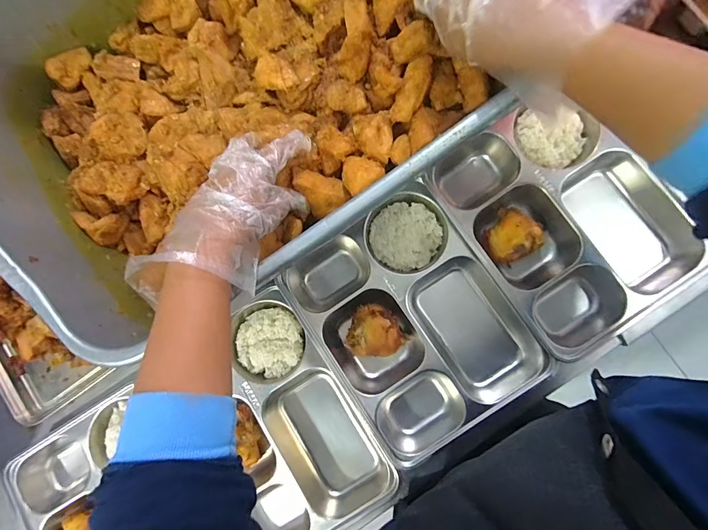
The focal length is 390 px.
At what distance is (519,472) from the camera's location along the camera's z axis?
0.28 meters

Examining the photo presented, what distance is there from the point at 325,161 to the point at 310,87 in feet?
0.29

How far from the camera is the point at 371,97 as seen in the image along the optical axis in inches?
17.92

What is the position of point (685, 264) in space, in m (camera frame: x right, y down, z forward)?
(0.387, -0.001, 0.456)

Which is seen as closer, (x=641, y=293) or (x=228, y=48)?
(x=641, y=293)

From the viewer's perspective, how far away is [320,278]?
50.5cm

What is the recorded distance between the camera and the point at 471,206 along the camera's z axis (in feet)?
1.63

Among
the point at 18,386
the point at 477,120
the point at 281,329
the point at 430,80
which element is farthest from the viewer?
the point at 18,386

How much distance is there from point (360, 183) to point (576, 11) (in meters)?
0.22

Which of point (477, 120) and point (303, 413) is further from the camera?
point (303, 413)

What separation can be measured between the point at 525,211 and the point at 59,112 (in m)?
0.62

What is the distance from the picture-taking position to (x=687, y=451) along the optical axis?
209 millimetres

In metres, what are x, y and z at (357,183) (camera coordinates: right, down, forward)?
(0.004, -0.085, 0.404)

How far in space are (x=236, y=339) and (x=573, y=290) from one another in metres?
0.42

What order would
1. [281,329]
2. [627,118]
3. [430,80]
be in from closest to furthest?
[627,118], [430,80], [281,329]

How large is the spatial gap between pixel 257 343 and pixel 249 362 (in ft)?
0.09

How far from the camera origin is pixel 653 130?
0.28m

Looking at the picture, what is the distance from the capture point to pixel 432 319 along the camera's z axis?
1.617ft

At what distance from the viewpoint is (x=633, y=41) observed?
0.27m

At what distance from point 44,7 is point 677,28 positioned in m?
0.78

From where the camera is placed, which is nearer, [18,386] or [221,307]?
[221,307]

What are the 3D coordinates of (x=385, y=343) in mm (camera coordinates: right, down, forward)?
(37, 93, 462)

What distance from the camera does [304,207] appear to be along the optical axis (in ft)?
1.39
